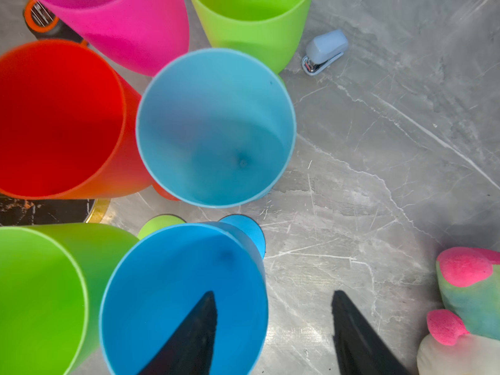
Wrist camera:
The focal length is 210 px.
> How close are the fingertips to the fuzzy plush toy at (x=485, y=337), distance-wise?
About 25.5 centimeters.
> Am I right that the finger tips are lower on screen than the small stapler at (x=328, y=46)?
Yes.
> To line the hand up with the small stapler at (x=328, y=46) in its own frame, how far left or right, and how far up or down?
Right 6.3 centimeters, then up 11.3 centimeters.
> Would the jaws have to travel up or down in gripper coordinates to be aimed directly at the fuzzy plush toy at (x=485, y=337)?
Down.
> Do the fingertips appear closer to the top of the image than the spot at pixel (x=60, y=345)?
Yes.
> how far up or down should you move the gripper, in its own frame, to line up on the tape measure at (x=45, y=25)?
Up 13.4 centimeters.
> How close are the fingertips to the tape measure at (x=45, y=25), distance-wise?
About 39.4 centimeters.
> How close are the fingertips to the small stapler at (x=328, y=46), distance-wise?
About 27.2 centimeters.
